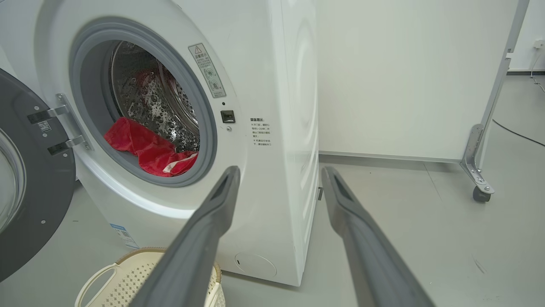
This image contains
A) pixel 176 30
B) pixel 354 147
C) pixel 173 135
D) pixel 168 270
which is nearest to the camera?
pixel 168 270

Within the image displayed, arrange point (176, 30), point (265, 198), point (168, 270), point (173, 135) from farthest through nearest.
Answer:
point (173, 135) → point (265, 198) → point (176, 30) → point (168, 270)

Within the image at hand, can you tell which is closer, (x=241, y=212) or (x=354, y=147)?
(x=241, y=212)

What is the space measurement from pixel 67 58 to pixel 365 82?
833 mm

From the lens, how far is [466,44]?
618 mm

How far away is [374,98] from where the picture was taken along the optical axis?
77.6 centimetres

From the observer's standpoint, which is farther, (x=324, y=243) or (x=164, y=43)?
(x=324, y=243)

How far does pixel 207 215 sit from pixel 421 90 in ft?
2.929

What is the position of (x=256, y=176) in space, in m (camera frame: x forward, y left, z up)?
(0.367, 0.027, -0.012)

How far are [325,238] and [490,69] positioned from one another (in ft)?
2.494

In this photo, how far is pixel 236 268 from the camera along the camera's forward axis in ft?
1.822

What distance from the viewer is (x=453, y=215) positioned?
2.092ft

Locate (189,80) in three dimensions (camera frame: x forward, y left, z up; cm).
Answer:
(32.8, 13.2, 14.2)

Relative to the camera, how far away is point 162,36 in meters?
0.305

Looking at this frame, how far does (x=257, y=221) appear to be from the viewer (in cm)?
42.9

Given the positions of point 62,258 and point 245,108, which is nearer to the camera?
point 245,108

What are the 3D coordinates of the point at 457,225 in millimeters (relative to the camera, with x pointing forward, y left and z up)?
(601, -556, -169)

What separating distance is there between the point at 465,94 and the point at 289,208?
0.769 meters

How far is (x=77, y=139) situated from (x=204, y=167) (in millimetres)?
321

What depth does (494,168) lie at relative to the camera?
789 millimetres

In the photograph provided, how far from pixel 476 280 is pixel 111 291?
86.9 cm

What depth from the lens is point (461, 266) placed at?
1.636ft

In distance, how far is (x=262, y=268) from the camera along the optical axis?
51.7 centimetres
